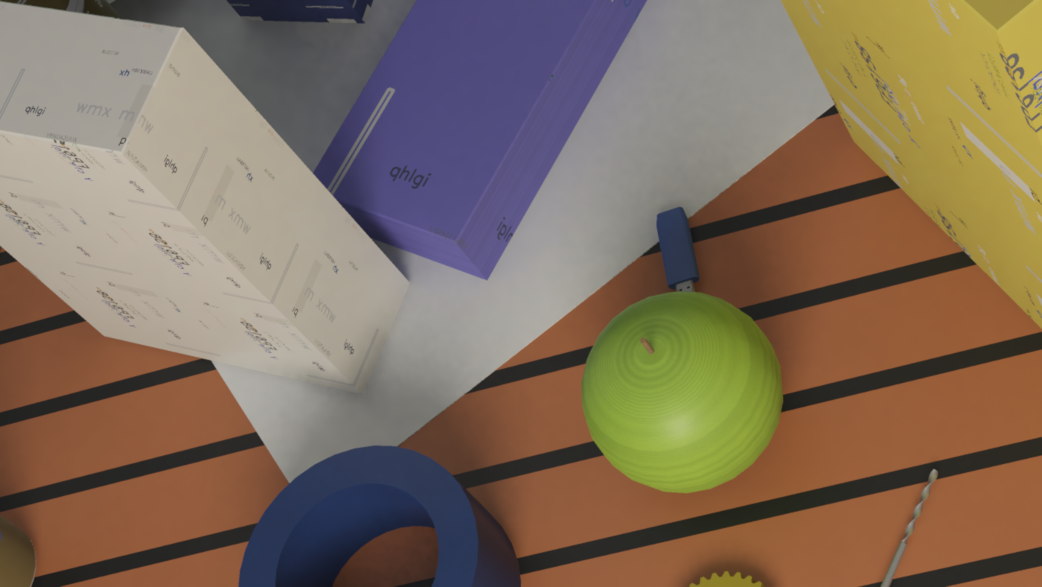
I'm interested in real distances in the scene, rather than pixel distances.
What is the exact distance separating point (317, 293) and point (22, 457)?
0.20 metres

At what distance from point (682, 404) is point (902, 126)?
14.1 cm

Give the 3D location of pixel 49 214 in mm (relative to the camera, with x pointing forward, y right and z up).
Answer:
(1067, -204, 34)

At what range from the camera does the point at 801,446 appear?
1.04 meters

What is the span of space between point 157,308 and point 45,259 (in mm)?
55

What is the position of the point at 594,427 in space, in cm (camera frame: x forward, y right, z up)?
(101.9, 3.0, -5.5)

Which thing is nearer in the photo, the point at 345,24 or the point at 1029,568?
the point at 1029,568

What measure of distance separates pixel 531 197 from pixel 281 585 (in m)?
0.22

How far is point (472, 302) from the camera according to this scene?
1141 millimetres

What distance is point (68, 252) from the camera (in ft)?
3.63

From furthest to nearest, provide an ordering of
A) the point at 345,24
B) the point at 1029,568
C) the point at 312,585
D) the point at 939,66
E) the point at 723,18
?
the point at 345,24 > the point at 723,18 > the point at 312,585 > the point at 1029,568 > the point at 939,66

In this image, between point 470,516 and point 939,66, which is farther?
point 470,516

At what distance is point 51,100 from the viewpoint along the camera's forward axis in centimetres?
98.8

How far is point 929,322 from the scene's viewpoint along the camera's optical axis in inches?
41.24

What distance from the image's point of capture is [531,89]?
44.76 inches

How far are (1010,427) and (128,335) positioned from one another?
0.43 meters

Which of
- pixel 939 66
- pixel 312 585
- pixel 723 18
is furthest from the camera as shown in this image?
pixel 723 18

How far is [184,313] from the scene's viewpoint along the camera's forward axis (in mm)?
1127

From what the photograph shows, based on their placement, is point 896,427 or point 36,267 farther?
point 36,267

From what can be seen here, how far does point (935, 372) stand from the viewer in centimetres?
103.6

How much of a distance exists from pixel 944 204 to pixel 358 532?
29.5 cm

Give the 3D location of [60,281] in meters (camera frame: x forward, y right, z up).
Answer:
(1.155, -0.215, 0.006)

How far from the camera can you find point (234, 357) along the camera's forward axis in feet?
3.81
